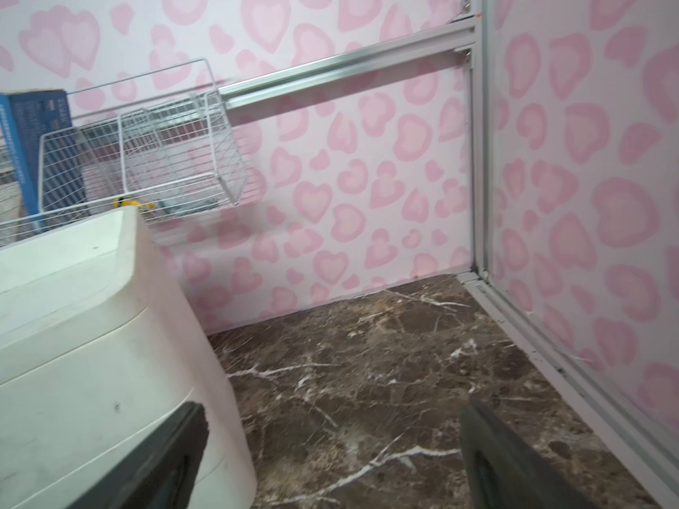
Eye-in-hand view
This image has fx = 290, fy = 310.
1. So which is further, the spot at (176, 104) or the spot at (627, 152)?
the spot at (176, 104)
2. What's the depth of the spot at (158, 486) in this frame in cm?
6.9 cm
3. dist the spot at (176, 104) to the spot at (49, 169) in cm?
18.2 cm
